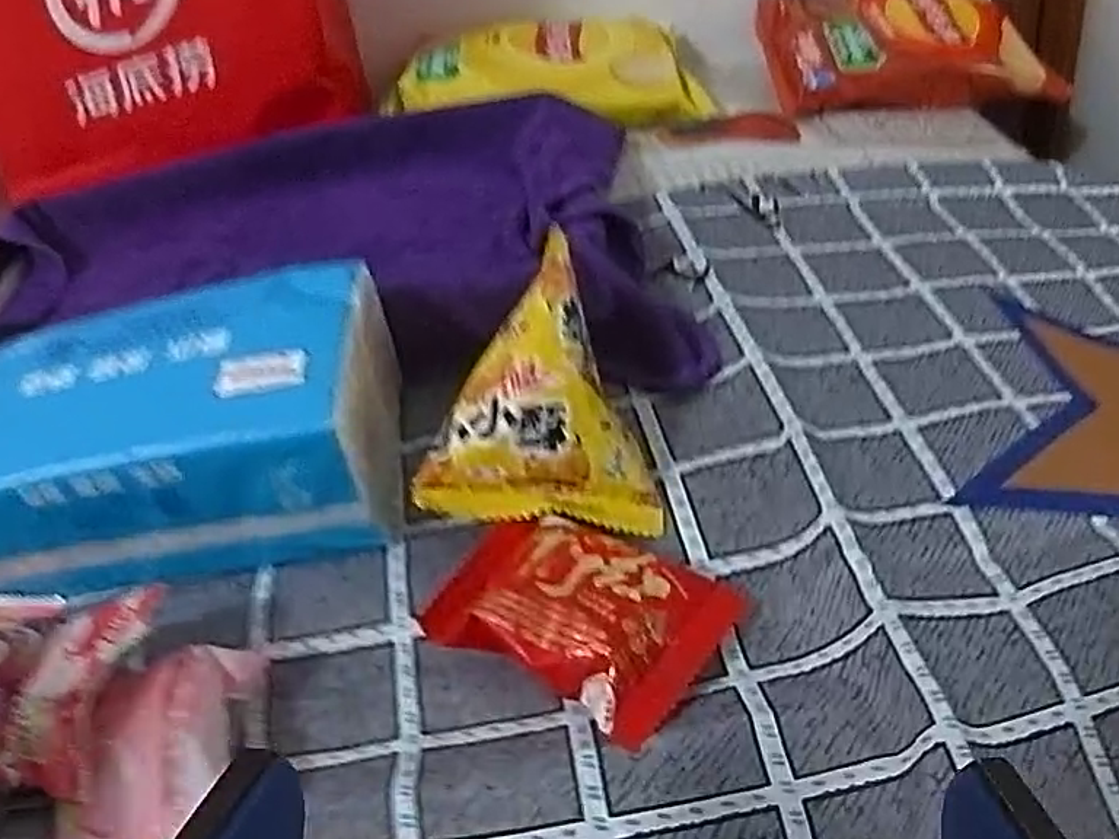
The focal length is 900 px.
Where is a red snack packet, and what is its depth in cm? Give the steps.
Position in the image: (615, 624)
Endpoints: (473, 552), (695, 677)
Apparent size = sqrt((695 - 473)**2 + (677 - 552)**2) = 255 px
Actual size ~ 6.7 cm
Depth = focal length * actual size / apparent size = 900 * 6.7 / 255 = 23.6 cm
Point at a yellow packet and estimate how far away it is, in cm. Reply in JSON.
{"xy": [622, 72], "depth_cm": 47.0}
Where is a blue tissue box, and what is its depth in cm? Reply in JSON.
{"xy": [219, 427], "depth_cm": 22.4}
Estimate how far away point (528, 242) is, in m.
0.37
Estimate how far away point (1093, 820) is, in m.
0.18
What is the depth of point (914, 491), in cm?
25.8
